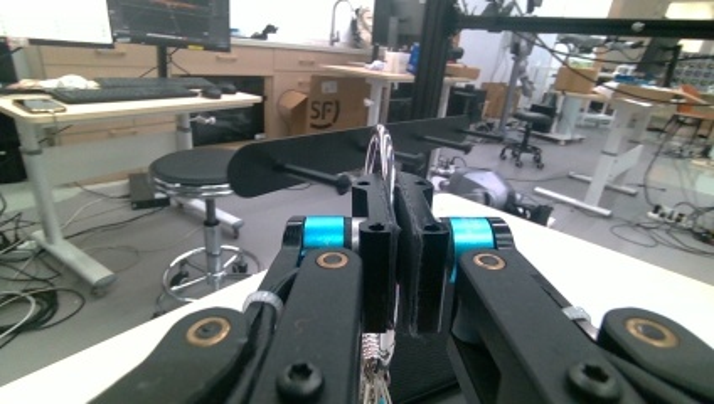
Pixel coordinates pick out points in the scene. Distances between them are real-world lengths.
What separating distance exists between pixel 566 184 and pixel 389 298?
312.3 centimetres

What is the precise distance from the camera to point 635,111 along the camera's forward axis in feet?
6.963

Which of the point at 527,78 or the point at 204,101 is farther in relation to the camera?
the point at 527,78

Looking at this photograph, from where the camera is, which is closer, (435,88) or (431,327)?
(431,327)

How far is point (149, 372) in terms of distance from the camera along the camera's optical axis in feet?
0.164

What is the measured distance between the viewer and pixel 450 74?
2.395 metres

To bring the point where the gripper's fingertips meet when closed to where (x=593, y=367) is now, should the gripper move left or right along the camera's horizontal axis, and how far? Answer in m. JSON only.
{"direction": "right", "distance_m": 0.022}

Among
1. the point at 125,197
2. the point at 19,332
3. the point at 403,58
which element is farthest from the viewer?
the point at 403,58

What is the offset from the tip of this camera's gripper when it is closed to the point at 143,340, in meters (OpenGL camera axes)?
(-0.194, -0.113, -0.200)

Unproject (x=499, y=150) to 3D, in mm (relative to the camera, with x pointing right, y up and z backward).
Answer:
(1373, 496, -3530)

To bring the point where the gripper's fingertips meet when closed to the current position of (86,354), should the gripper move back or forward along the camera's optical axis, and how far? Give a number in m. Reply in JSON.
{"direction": "forward", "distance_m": 0.186}

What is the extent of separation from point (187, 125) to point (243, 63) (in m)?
0.850

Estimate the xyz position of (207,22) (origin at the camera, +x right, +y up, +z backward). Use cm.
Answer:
(-64.7, 77.7, -157.4)

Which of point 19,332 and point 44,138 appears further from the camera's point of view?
point 44,138

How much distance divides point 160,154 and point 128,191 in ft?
1.801

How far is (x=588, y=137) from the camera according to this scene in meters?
4.398

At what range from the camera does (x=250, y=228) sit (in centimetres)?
175.7

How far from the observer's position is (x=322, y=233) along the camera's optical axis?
9.2 centimetres

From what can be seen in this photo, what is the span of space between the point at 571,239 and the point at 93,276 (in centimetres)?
142.7

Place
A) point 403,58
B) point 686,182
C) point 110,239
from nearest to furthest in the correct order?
1. point 110,239
2. point 403,58
3. point 686,182

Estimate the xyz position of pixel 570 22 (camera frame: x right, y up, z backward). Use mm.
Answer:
(565, 476, -963)

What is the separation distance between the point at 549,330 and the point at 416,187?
2.44 inches

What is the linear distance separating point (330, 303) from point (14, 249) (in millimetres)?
1912

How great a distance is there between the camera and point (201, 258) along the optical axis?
141.5cm

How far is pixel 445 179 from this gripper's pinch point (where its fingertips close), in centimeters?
231.4

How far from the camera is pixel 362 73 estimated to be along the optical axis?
211.4cm

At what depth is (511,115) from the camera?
3569mm
